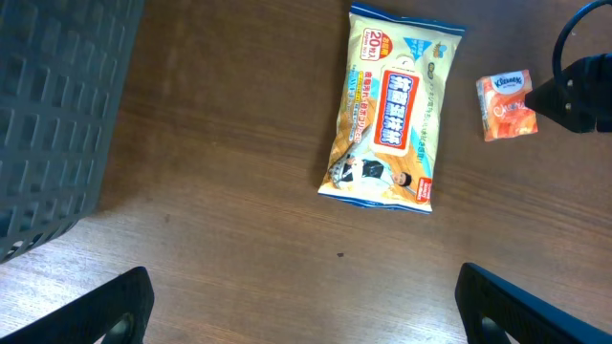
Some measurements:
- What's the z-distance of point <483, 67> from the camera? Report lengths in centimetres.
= 38.8
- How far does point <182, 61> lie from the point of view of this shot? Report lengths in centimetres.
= 37.4
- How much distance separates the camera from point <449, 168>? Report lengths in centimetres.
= 38.7
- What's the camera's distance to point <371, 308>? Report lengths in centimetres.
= 38.6
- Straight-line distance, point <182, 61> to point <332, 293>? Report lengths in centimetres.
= 33.8
